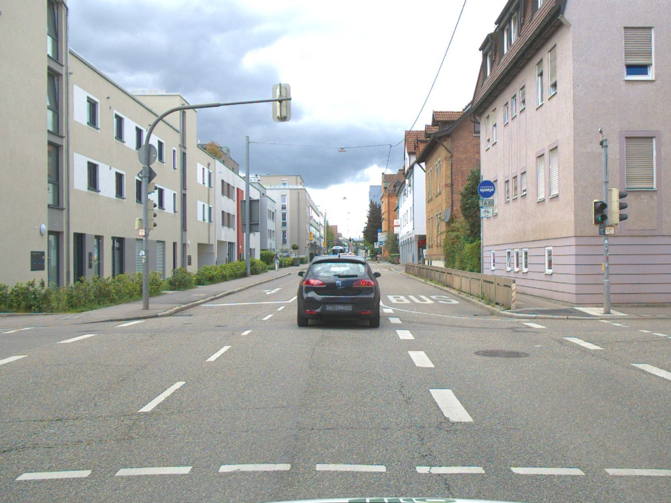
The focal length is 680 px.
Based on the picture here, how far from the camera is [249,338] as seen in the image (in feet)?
40.4

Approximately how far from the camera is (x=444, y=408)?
267 inches

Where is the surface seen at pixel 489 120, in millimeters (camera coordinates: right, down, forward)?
(6755, -5502, 29394)

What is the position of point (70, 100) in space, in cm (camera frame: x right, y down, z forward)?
(-1122, -609, 2920)

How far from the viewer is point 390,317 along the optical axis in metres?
16.4

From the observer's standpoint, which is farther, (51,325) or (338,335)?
(51,325)

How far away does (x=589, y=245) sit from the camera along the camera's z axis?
18.0 meters

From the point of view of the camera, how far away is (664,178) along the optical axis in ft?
58.6

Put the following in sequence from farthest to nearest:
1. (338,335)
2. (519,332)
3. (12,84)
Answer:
(12,84) → (519,332) → (338,335)

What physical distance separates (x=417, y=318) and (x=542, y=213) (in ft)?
23.2

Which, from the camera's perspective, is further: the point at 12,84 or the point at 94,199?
the point at 94,199

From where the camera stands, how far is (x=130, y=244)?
122ft

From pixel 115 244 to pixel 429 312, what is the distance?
22137 mm

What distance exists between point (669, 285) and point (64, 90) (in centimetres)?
2431

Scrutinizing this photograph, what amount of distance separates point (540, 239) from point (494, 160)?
7.45 metres

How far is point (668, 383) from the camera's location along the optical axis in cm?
793

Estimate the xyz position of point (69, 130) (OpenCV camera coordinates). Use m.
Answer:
(-11.22, -4.88, 29.19)

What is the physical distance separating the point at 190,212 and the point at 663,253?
38409 mm

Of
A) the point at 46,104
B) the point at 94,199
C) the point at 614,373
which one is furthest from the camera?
the point at 94,199

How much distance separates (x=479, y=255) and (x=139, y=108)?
68.7ft

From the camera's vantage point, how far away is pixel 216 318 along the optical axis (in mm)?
16999

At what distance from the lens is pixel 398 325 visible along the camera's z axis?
14668 millimetres

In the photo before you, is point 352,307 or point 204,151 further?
point 204,151
